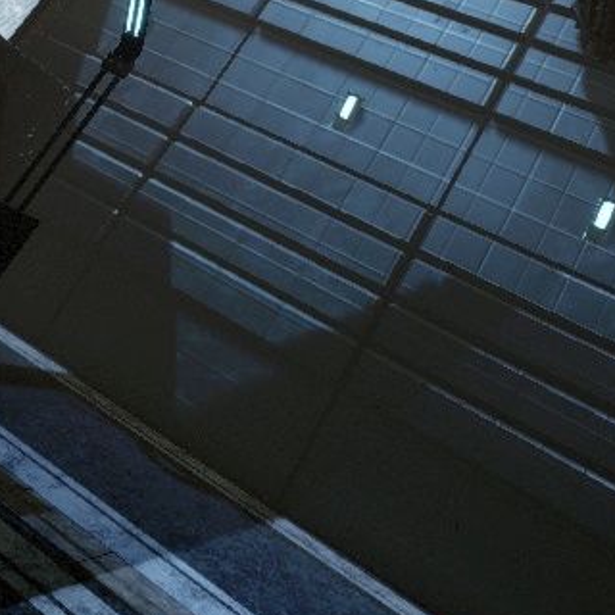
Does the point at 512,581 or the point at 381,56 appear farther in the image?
the point at 381,56

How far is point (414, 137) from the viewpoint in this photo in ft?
39.6

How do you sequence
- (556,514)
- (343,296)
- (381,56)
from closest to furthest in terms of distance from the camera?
1. (556,514)
2. (343,296)
3. (381,56)

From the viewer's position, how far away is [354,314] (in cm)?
1152

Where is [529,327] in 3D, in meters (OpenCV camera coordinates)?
(3.89, 0.36, 10.41)

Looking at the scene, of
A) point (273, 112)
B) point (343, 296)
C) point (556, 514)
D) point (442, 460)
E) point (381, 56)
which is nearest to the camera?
point (556, 514)

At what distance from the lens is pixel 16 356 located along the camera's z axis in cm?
1254

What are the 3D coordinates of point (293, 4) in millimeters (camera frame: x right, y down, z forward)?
(-342, -6889, 13446)

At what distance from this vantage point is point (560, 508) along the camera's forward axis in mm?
9779

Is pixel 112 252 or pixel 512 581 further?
pixel 112 252

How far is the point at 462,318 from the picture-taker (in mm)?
10848

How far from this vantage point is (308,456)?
454 inches

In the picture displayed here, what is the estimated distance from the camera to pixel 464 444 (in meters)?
10.4

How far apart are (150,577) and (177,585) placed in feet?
0.96

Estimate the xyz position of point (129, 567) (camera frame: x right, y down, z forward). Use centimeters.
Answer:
(-171, 258, 724)

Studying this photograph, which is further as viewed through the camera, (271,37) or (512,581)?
(271,37)

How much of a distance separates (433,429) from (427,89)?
669 centimetres

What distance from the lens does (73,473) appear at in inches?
349

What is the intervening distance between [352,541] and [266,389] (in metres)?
3.01

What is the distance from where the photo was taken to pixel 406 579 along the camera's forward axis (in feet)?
34.8

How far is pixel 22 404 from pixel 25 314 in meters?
4.26

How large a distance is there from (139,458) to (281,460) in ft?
7.87

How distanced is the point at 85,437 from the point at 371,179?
6.60m
